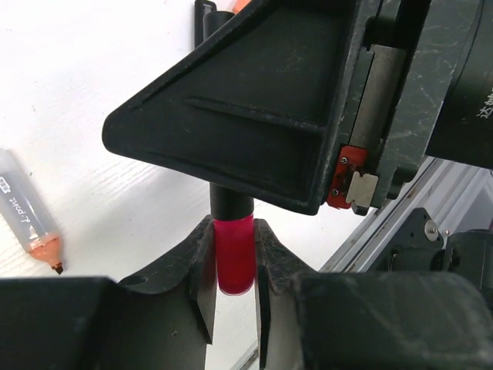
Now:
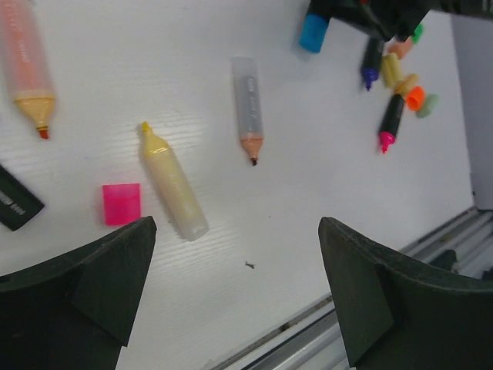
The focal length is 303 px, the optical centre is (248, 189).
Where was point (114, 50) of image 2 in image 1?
out of view
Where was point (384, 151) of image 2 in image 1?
hidden
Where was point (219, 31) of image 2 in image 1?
out of view
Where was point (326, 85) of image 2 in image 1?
hidden
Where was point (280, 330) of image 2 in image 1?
out of view
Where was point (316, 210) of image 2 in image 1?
hidden
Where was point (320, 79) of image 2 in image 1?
hidden
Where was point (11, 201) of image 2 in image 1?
out of view
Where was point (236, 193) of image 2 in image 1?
hidden
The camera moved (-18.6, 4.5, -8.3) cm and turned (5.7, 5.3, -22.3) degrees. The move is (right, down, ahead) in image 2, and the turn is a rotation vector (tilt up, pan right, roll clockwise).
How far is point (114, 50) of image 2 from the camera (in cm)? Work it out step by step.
In image 1: out of view, so can't triangulate
Estimated depth ≈ 23.0 cm
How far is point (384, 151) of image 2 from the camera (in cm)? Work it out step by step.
In image 1: hidden, so can't triangulate
Estimated depth ≈ 41.1 cm
